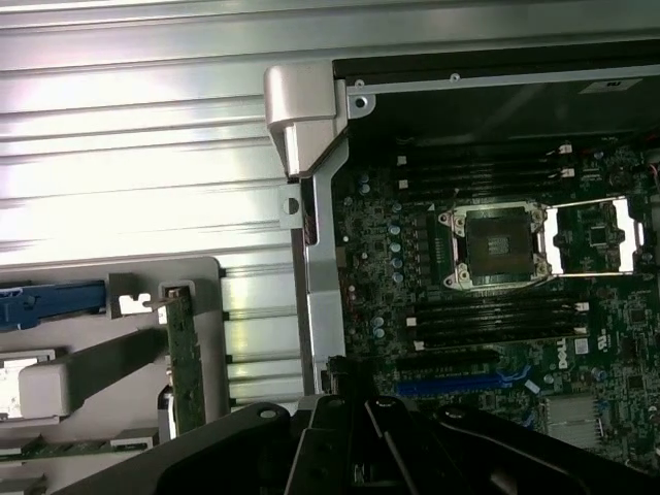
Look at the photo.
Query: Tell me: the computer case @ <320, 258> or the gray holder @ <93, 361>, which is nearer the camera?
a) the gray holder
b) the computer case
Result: b) the computer case
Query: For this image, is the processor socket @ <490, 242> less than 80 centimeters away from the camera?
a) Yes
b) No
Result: a) Yes
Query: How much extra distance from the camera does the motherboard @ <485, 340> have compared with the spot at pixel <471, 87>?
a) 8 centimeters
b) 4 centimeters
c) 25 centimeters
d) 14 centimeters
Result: d) 14 centimeters
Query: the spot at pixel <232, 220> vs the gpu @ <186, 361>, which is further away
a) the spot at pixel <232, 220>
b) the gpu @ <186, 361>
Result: a) the spot at pixel <232, 220>
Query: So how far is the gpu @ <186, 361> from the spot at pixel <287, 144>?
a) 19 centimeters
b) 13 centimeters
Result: a) 19 centimeters
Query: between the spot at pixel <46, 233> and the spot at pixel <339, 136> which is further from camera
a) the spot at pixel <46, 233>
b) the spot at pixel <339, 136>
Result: a) the spot at pixel <46, 233>
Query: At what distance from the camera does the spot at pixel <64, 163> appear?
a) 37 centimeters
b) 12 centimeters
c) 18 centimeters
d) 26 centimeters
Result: a) 37 centimeters
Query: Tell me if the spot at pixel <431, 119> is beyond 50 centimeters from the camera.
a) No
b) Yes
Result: a) No
